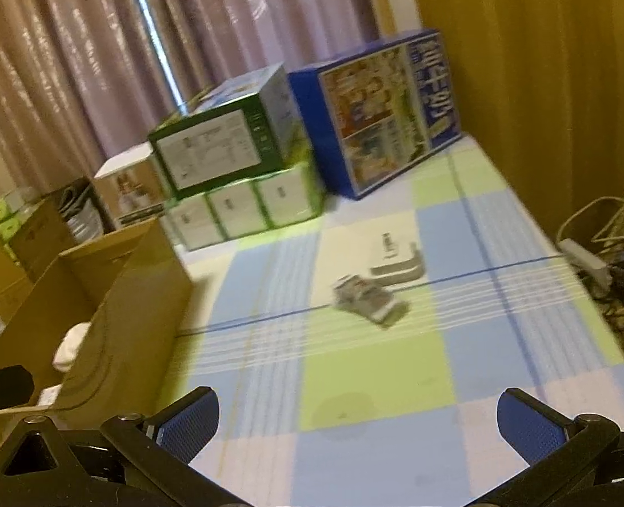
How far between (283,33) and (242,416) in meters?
1.44

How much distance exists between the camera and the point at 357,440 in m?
0.35

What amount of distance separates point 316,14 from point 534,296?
4.714 ft

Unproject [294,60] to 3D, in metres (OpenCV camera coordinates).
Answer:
(-0.080, -0.733, 1.517)

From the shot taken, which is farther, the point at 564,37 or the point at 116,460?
the point at 564,37

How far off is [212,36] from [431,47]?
1092 mm

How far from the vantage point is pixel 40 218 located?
1.35 meters

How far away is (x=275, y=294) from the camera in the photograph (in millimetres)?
569

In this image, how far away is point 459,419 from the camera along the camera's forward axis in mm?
331

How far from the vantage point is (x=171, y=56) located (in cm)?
148.0

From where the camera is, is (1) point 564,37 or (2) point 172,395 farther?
(1) point 564,37

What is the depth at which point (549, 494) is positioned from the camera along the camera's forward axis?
0.178 ft

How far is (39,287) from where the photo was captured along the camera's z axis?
564 millimetres

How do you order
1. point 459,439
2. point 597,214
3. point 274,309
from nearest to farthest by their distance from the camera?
point 459,439, point 274,309, point 597,214

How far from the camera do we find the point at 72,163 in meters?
1.78

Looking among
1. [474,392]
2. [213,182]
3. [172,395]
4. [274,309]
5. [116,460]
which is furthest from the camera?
[213,182]

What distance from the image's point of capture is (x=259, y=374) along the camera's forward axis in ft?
1.50

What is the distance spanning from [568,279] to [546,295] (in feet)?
0.13

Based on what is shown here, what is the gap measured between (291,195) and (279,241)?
7.6cm

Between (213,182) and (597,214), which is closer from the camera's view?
(213,182)

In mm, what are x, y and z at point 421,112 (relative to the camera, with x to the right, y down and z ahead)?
(189, -255, 718)

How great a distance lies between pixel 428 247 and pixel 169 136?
1.414 ft

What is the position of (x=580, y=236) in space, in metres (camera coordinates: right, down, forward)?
(0.680, -0.056, 0.941)
